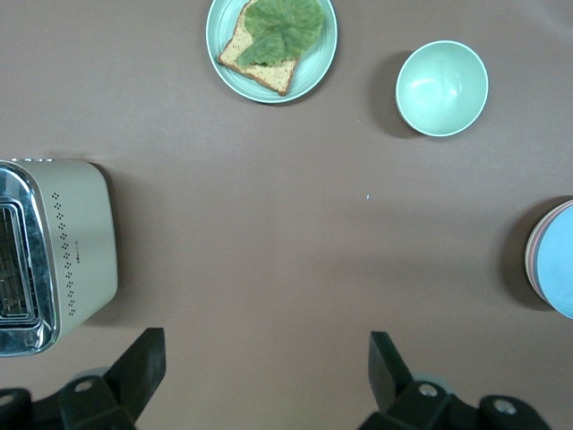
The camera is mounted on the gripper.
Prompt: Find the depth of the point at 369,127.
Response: 56.3 cm

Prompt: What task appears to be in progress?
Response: A sandwich appears to be in the process of being assembled.

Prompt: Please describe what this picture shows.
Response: The picture shows a grey surface viewed from above, with a toaster, a mint-green plate holding bread topped with a green leaf, a mint-green bowl, a stack of round items with a blue one on top, and two dark gripper parts at the lower edge.

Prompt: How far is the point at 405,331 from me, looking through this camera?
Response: 61.7 cm

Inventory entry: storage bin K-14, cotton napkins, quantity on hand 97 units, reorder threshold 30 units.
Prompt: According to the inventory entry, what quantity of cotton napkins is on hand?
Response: 97 units

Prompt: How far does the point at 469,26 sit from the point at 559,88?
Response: 17.6 cm

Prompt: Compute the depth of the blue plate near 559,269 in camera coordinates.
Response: 53.8 cm

